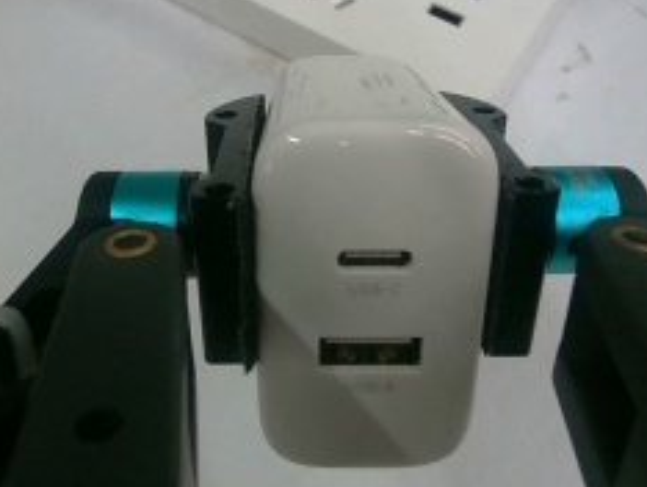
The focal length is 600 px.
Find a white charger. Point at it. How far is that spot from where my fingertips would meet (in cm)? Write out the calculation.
Where the fingertips would meet: pixel (348, 214), depth ~ 11.2 cm
White charger: pixel (377, 184), depth ~ 8.0 cm
Ahead = object depth - fingertip depth = 8.0 - 11.2 = -3.2 cm
Right of the fingertips ~ 0.1 cm
Down from the fingertips ~ -0.6 cm
Distance = sqrt(ahead**2 + right**2 + down**2) = sqrt((-3.2)**2 + 0.1**2 + (-0.6)**2) = 3.3 cm
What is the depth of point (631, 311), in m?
0.06
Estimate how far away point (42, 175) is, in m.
0.24
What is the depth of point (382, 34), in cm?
20.9
